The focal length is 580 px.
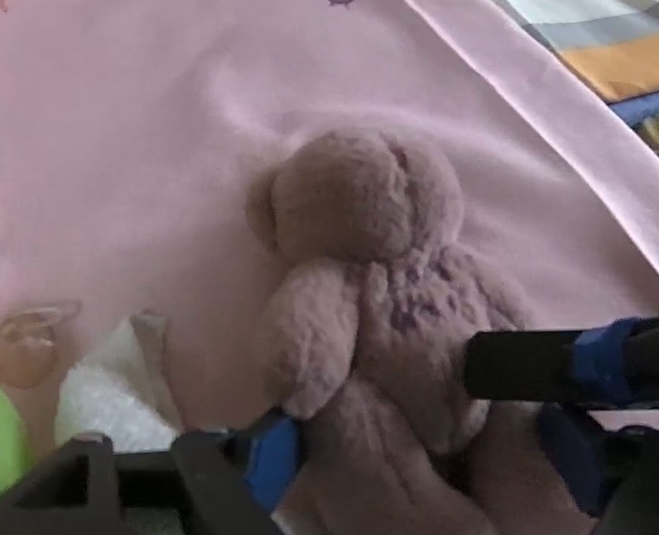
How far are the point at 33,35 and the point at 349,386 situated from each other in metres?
0.258

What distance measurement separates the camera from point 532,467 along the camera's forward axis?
11.9cm

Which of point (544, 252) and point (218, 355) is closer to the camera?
point (218, 355)

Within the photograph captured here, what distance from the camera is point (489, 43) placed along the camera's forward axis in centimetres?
27.7

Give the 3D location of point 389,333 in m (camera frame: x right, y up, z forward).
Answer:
(0.014, -0.015, 0.132)

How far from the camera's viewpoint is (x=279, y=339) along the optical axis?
0.427 ft

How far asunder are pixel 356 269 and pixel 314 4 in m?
0.199

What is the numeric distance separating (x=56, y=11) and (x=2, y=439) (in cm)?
24.7

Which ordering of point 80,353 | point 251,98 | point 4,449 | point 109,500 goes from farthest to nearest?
point 251,98 → point 80,353 → point 4,449 → point 109,500

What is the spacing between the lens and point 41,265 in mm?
194

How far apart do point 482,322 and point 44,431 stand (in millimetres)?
140

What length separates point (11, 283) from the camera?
189 mm

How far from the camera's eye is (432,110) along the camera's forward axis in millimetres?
246

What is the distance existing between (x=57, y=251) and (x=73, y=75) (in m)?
0.099

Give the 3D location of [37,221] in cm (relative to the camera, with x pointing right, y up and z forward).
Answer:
(-11.6, 1.7, 20.3)

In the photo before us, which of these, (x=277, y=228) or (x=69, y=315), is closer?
(x=277, y=228)

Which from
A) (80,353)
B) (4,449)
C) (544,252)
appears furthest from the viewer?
(544,252)

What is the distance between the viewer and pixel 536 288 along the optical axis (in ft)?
0.661

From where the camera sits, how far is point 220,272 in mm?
198

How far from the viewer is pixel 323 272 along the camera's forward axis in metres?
0.140

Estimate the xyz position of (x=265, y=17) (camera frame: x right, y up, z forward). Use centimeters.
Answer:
(-3.7, 12.7, 27.3)

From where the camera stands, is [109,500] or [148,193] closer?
[109,500]

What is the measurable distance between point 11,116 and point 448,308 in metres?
0.217
